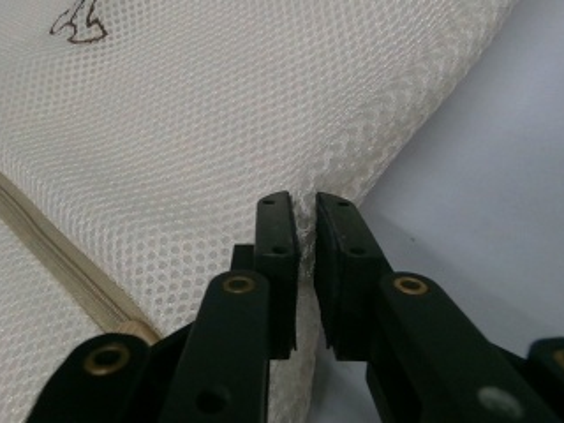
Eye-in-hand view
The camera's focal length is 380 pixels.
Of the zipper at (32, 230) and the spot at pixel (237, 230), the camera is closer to the spot at pixel (237, 230).
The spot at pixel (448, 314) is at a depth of 63 mm.
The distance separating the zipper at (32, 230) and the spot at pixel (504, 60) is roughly 198 mm.
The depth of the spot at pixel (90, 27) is 207 mm.
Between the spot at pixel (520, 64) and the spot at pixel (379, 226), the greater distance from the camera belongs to the spot at pixel (520, 64).
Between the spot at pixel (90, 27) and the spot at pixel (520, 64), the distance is 208 mm.
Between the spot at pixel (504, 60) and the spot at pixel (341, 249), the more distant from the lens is the spot at pixel (504, 60).
